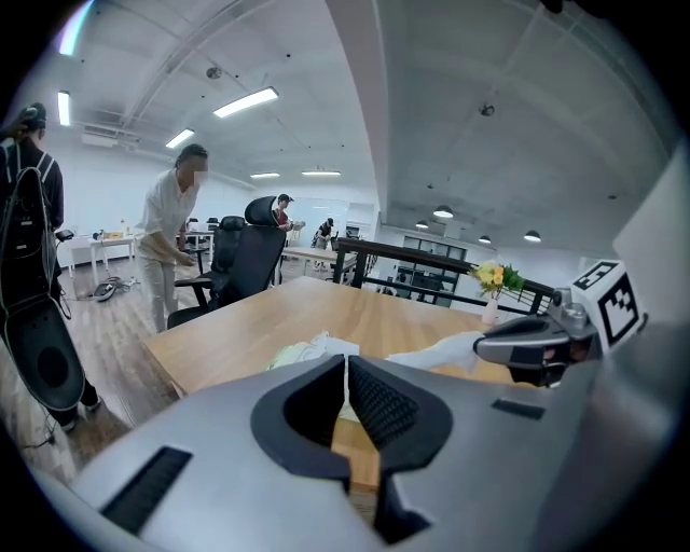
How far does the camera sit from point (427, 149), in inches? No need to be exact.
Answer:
~110 inches
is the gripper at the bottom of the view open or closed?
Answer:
The two black fingers look almost closed, with just a narrow gap between their tips.
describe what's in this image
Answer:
A fisheye wrist view of a gripper over a wooden table with crumpled white and pale green material, a second gripper with a black-and-white marker on the right, a vase of flowers, office chairs, and several people in a bright open office.
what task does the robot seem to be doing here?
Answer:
It looks like two grippers are handling soft white and pale green material on the table, possibly cloth or paper, but the exact task isn't clear.
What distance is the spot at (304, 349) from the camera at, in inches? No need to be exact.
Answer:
~10 inches
